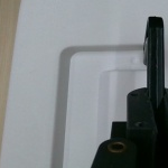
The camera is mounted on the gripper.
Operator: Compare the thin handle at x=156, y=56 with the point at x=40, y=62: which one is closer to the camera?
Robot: thin handle at x=156, y=56
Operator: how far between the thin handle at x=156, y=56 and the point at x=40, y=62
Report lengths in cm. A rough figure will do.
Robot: 9
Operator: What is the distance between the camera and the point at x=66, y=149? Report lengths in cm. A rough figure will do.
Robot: 14
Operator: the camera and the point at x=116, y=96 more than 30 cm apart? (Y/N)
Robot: N
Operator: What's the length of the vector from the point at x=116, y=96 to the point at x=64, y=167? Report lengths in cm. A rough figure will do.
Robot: 5
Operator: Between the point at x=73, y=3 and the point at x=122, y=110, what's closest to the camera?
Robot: point at x=122, y=110
